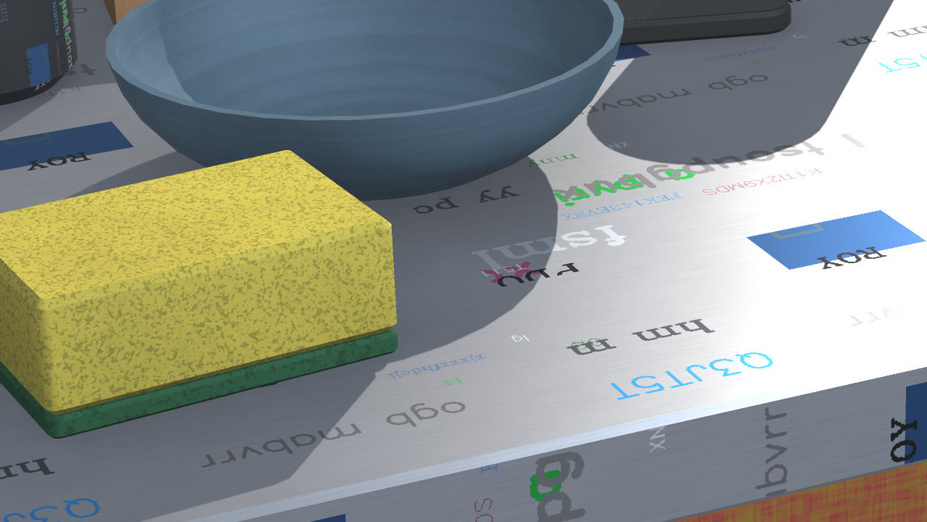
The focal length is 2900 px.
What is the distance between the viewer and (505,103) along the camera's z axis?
79.4cm

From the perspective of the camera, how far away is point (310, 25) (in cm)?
91.7

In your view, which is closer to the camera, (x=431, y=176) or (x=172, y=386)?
(x=172, y=386)

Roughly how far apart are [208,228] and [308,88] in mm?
184

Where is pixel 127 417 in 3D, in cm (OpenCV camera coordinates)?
(-8.2, 3.8, 71.1)

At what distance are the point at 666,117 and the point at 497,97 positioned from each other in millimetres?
110

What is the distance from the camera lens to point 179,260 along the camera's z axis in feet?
2.329

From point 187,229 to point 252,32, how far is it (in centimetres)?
19.3

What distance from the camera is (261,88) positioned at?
90.1cm

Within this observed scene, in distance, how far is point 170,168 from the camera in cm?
86.9

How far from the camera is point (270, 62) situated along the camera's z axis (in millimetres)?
908

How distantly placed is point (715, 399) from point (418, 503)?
0.264 ft

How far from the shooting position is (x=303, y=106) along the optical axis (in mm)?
900

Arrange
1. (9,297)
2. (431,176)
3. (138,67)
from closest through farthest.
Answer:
(9,297)
(431,176)
(138,67)

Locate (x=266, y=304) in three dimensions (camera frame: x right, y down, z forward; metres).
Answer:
(-0.049, 0.011, 0.719)

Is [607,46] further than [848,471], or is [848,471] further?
[607,46]

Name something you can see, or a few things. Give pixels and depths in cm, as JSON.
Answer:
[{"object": "sponge", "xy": [189, 291], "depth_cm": 70.7}]

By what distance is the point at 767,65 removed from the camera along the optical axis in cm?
93.1
